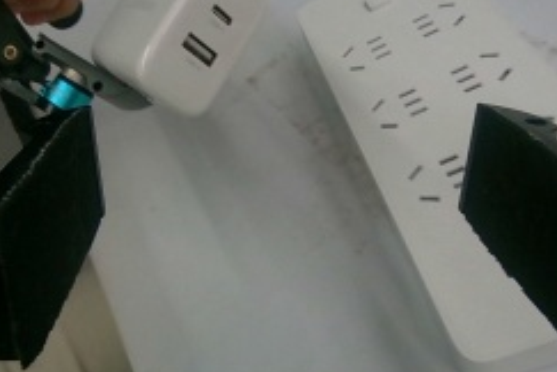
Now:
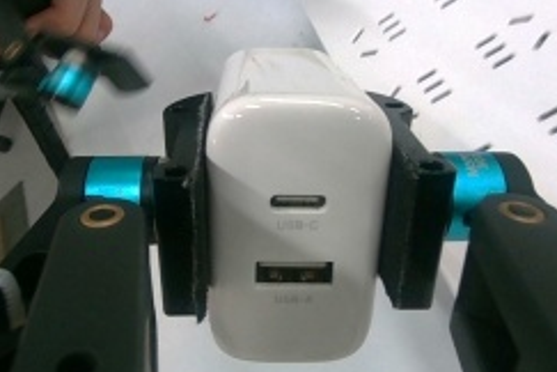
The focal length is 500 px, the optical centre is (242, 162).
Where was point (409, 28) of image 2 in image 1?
[393, 51]
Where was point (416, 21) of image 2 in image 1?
[400, 46]
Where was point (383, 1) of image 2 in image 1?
[372, 25]
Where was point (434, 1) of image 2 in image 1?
[417, 30]
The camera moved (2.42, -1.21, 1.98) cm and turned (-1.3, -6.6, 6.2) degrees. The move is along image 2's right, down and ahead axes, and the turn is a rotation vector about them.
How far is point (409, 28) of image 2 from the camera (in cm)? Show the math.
In image 1: (393, 51)
Lens distortion: small
Without the rotation = (393, 51) rotated by (1.3, 6.6, -6.2) degrees = (445, 14)
Disparity in x = 445 - 409 = 36 px
Pixels from centre = 445 - 242 = 203 px
Depth = (focal length · move right - pixels from centre · move ahead) / disparity = (500 · 2.42 - 203 · 1.98) / 36 = (1210 - 401.94) / 36 = 808.06 / 36 = 22.4 cm
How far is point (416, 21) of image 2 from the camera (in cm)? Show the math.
In image 1: (400, 46)
Lens distortion: small
Without the rotation = (400, 46) rotated by (1.3, 6.6, -6.2) degrees = (452, 8)
Disparity in x = 452 - 416 = 36 px
Pixels from centre = 452 - 242 = 210 px
Depth = (focal length · move right - pixels from centre · move ahead) / disparity = (500 · 2.42 - 210 · 1.98) / 36 = (1210 - 415.8) / 36 = 794.2 / 36 = 22.1 cm
